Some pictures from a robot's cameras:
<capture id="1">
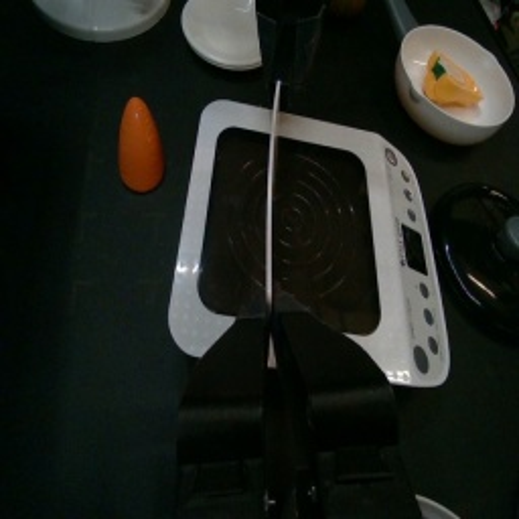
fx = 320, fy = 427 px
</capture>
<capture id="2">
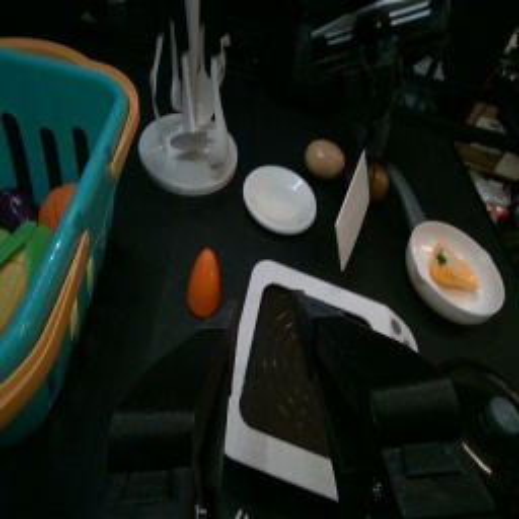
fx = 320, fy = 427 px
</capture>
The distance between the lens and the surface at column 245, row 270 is 34 centimeters.
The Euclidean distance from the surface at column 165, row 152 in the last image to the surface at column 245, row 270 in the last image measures 17 centimeters.
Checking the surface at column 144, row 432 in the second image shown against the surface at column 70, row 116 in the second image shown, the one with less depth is the surface at column 144, row 432 in the second image shown.
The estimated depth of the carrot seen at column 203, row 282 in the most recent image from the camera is 29 centimeters.
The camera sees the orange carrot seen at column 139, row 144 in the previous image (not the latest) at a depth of 21 centimeters.
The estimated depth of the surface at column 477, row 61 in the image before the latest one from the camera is 33 centimeters.
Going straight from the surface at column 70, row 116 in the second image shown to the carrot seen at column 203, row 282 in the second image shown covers 17 centimeters.
